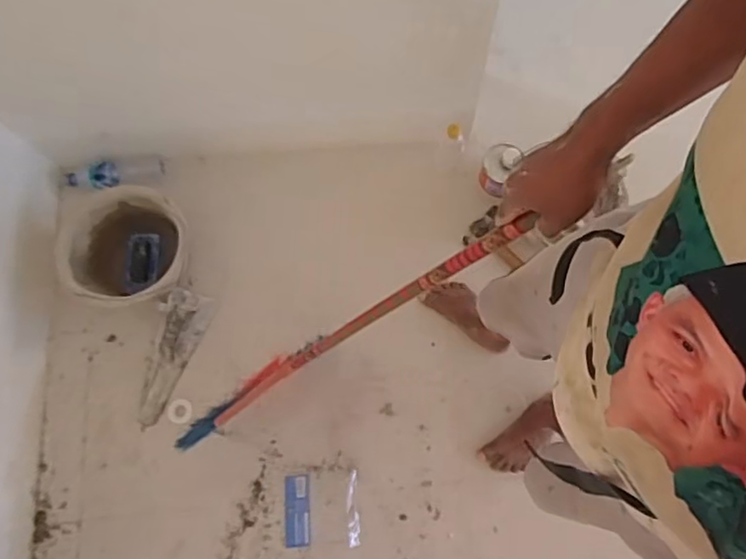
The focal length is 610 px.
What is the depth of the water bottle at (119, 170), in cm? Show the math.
Edge pixels: (61, 179), (165, 165)
Physical size ≈ 25.4 cm
Apparent size = √((165 − 61)² + (179 − 165)²) = 105 px
Depth = focal length × physical size / apparent size = 610 × 25.4 / 105 = 147.6 cm
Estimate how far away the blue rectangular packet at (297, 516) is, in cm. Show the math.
Edge pixels: (297, 474), (298, 548)
Physical size ≈ 16.1 cm
Apparent size = √((298 − 297)² + (548 − 474)²) = 74 px
Depth = focal length × physical size / apparent size = 610 × 16.1 / 74 = 132.7 cm
